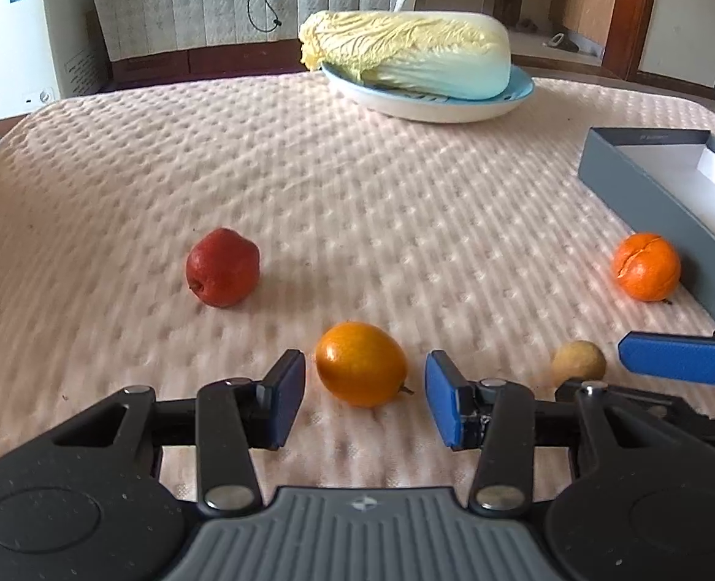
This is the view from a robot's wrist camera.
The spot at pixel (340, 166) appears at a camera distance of 0.310 m.
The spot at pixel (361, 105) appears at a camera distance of 0.389 m.
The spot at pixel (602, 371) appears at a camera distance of 0.174 m.
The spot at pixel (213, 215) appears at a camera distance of 0.264 m.
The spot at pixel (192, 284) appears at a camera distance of 0.202 m.
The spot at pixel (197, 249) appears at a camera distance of 0.202 m.
